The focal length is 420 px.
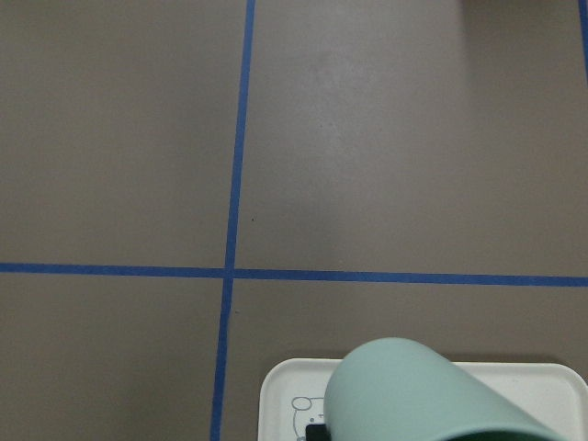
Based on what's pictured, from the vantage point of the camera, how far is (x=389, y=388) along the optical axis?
0.441ft

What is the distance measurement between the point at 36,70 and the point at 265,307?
14.37 inches

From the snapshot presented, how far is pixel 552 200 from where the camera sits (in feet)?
1.464

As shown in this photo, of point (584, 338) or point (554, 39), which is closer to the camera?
point (584, 338)

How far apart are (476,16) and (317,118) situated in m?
0.229

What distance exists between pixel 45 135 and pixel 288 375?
35.6 centimetres

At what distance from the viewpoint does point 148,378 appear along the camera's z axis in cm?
39.9

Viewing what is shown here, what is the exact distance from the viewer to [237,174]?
44.6cm

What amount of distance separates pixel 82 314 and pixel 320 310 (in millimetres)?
232

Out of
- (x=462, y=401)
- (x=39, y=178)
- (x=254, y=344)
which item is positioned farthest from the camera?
(x=39, y=178)

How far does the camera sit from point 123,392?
1.300 ft

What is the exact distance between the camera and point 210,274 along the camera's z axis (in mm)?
423

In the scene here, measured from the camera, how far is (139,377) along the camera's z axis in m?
0.400

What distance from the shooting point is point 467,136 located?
46.1 centimetres

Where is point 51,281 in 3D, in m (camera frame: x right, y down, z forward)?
(-0.239, 0.062, 0.418)

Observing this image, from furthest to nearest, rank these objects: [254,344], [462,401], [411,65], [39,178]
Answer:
[411,65] > [39,178] > [254,344] > [462,401]

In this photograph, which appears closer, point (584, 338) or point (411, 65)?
point (584, 338)

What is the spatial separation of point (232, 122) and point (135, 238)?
0.521 feet

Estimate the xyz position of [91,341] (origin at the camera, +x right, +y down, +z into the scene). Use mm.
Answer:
(-195, 118, 406)

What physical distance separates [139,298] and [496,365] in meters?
0.351

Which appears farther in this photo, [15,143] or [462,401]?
[15,143]

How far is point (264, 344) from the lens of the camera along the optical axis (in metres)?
0.408

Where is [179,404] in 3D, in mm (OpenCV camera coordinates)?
(-107, 173, 395)
